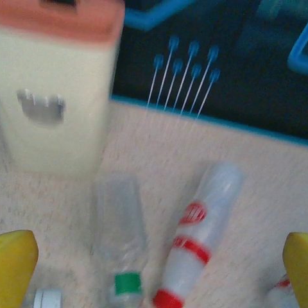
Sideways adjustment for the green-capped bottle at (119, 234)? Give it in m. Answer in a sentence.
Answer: Compared with the fingertips, the green-capped bottle at (119, 234) sits off to the side by 0.050 metres left.
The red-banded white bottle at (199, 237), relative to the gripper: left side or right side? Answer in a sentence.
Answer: To grasp the red-banded white bottle at (199, 237), the jaws have to slide right.
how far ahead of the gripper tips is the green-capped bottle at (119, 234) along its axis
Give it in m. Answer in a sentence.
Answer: The forward distance from the fingertips along the approach axis to the green-capped bottle at (119, 234) is 0.163 metres.
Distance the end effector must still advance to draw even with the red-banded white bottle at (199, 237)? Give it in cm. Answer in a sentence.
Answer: The forward offset of the red-banded white bottle at (199, 237) from the gripper's fingertips along the tool axis is 14.4 centimetres.
